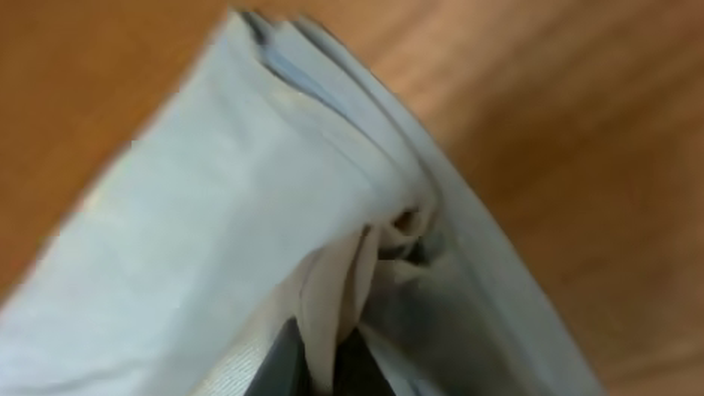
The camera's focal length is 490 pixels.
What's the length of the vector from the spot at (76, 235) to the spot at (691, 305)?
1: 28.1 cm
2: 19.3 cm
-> 2: 19.3 cm
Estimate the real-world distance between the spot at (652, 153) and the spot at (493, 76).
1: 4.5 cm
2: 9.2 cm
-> 1: 4.5 cm
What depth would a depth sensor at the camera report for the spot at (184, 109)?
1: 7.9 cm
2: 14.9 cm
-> 2: 14.9 cm
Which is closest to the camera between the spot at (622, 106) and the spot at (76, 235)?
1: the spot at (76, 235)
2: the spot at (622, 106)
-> 2: the spot at (622, 106)
